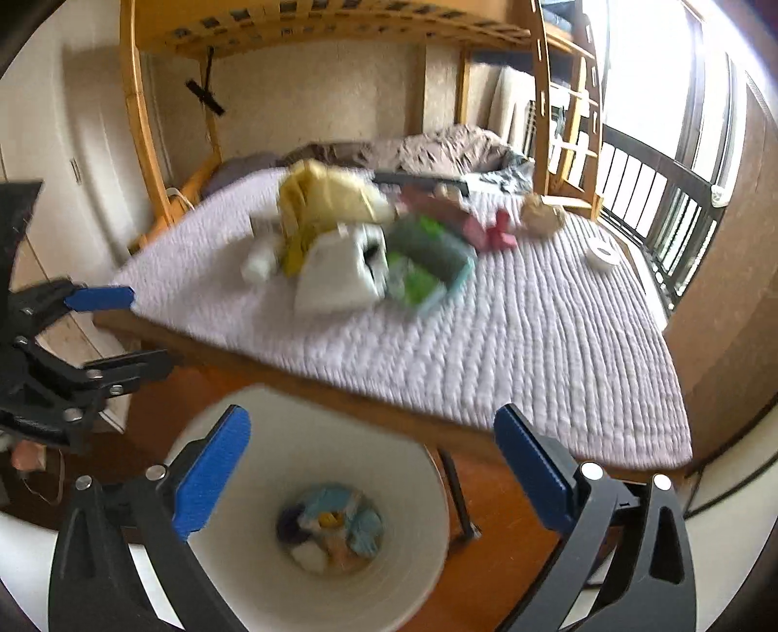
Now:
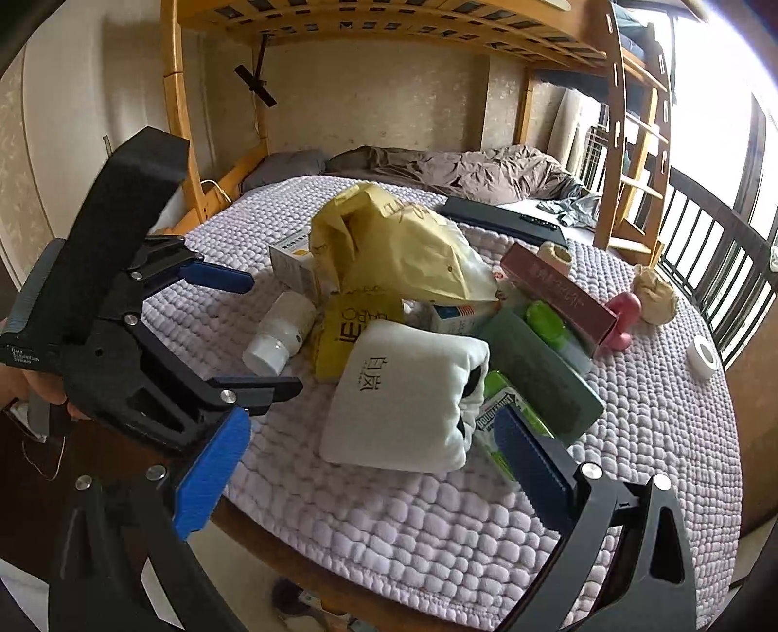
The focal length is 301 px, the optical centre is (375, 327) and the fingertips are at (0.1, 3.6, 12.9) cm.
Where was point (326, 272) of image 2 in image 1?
[289, 216]
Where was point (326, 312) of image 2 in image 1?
[290, 240]
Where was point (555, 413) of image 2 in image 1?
[439, 271]
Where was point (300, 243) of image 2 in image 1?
[270, 209]
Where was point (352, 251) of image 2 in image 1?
[303, 201]
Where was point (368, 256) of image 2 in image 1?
[312, 202]
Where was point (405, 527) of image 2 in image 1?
[350, 340]
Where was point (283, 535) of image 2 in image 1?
[273, 358]
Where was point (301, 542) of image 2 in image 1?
[285, 359]
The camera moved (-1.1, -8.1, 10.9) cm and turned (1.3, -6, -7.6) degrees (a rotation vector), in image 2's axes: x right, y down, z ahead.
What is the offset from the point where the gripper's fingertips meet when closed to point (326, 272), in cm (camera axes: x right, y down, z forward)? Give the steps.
Match in image 1: (289, 216)
Lens distortion: too large to triangulate
Depth ≈ 18.6 cm
Right of the camera = (x − centre x) × depth / focal length = (326 − 375) × 18.6 / 301 = -3.0 cm
Down from the camera = (y − centre y) × depth / focal length = (272 − 327) × 18.6 / 301 = -3.4 cm
From the fingertips = (right, down, depth) − fingertips = (-3.0, -3.4, 18.6) − (0.1, 3.6, 12.9) = (-3.1, -7.0, 5.7) cm
If I closed now, would that point be between the fingertips? no
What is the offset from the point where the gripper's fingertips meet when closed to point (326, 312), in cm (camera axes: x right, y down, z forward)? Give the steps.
Match in image 1: (290, 240)
Lens distortion: too large to triangulate
Depth ≈ 19.8 cm
Right of the camera = (x − centre x) × depth / focal length = (326 − 375) × 19.8 / 301 = -3.2 cm
Down from the camera = (y − centre y) × depth / focal length = (312 − 327) × 19.8 / 301 = -1.0 cm
From the fingertips = (right, down, depth) − fingertips = (-3.2, -1.0, 19.8) − (0.1, 3.6, 12.9) = (-3.3, -4.6, 6.9) cm
If I closed now, would that point be between the fingertips? no
